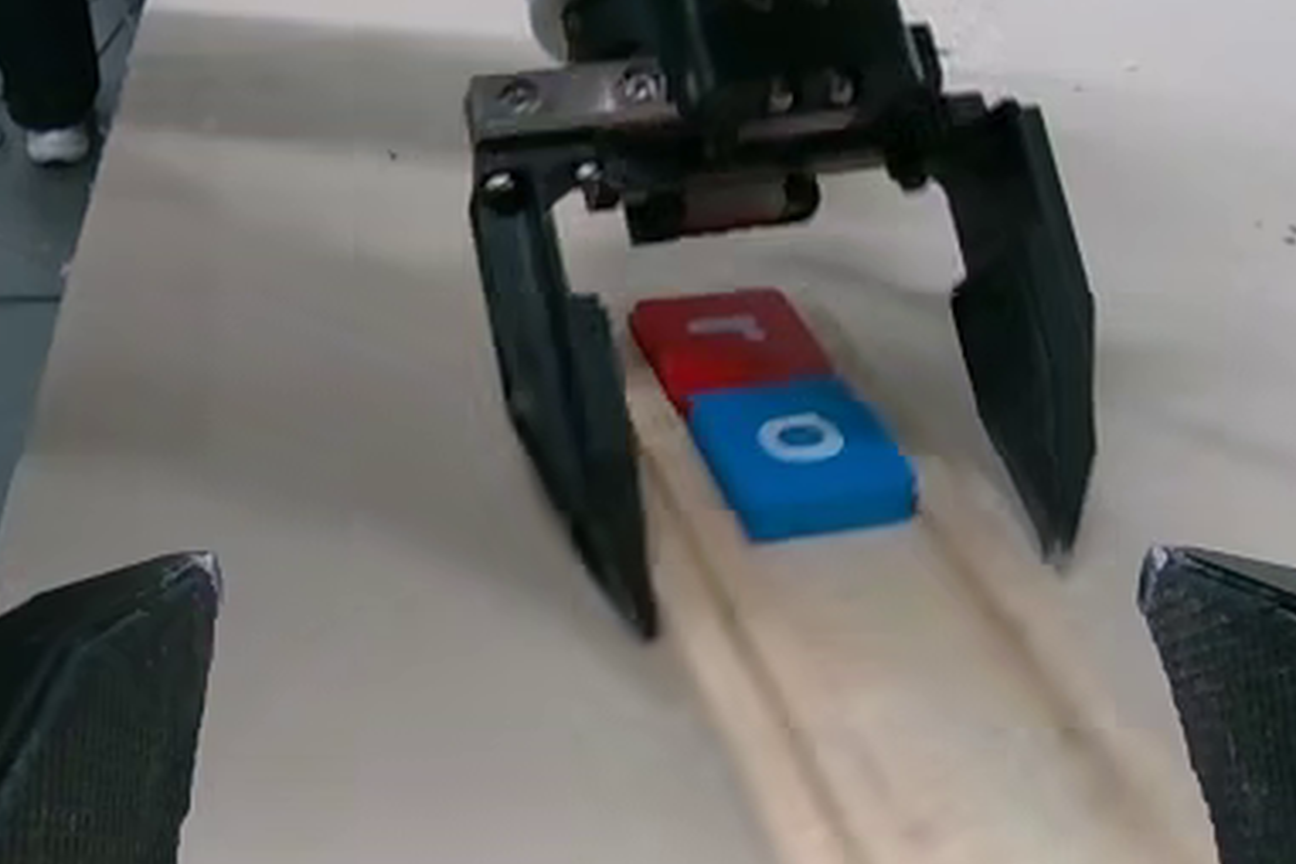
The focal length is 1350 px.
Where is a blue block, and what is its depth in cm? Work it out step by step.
Pixel: (801, 457)
Endpoints: (712, 471), (891, 445)
Size in the image = √((891 − 712)² + (471 − 445)²) = 181 px
Real size ≈ 3.1 cm
Depth = focal length × real size ÷ size in the image = 1350 × 3.1 ÷ 181 = 23.1 cm
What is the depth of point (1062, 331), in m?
0.212
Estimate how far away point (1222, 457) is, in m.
0.238
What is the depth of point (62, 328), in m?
0.263
